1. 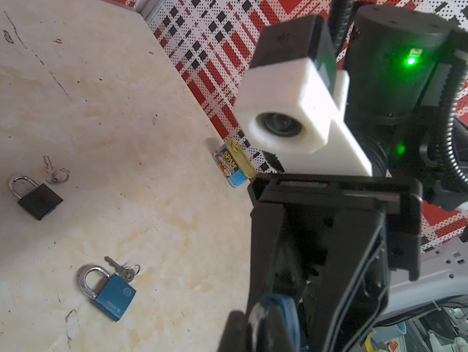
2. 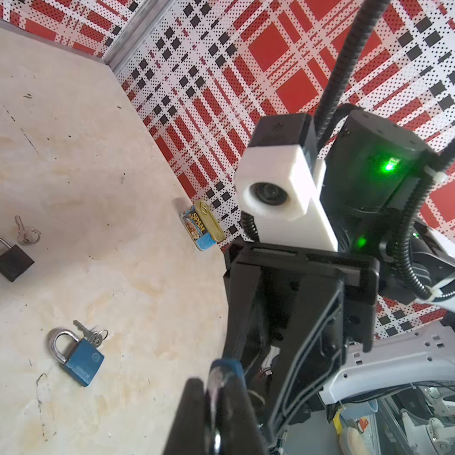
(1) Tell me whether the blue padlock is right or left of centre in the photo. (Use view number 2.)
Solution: left
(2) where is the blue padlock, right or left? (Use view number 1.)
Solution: left
